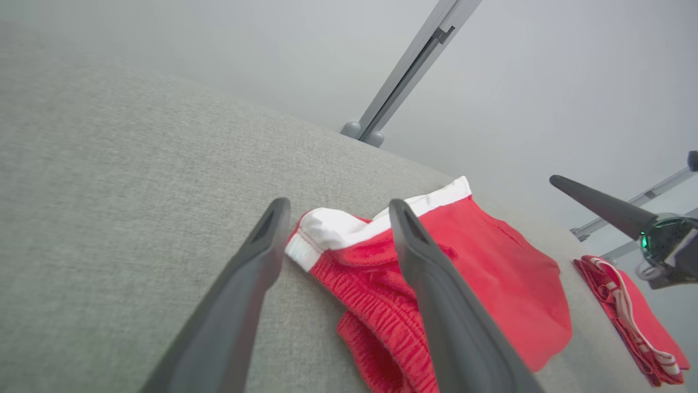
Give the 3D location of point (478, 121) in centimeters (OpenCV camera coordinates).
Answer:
(32.5, -16.8, 65.6)

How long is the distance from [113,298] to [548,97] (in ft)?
2.69

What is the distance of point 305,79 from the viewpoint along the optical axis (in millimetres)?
538

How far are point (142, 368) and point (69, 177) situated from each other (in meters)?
0.11

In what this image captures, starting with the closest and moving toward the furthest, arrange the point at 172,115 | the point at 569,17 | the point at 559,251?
the point at 172,115 < the point at 559,251 < the point at 569,17

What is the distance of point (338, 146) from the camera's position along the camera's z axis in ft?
0.99

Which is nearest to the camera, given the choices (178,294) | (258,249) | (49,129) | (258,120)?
(258,249)

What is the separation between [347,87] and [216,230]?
1.543ft

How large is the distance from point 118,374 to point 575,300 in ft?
1.45

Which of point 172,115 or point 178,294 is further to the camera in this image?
point 172,115

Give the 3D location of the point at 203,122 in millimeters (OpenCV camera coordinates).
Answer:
(-121, -57, 224)

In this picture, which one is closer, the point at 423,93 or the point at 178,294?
the point at 178,294

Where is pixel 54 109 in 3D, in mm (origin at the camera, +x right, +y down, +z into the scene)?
(-192, -53, 165)

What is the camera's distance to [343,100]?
0.58 meters

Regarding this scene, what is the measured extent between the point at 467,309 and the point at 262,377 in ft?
0.36

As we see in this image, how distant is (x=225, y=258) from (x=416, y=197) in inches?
8.21

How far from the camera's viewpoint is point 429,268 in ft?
0.24

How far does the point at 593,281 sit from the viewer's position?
1.249ft

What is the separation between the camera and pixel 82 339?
0.339 feet

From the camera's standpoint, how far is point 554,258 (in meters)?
0.37

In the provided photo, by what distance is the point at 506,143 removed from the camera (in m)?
0.72

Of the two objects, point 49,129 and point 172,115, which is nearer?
point 49,129

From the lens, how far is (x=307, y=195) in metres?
0.22
